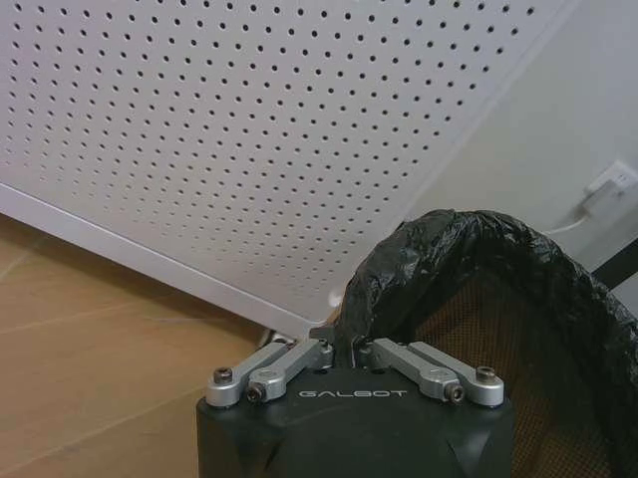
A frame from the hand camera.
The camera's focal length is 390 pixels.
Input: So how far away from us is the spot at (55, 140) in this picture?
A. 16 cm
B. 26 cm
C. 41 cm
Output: C
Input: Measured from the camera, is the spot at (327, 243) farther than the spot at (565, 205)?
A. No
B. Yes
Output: A
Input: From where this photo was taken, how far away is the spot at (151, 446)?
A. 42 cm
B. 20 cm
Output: A
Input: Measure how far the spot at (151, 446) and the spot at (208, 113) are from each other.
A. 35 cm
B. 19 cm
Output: A
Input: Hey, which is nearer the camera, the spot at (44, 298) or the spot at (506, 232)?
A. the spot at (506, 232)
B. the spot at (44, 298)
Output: A
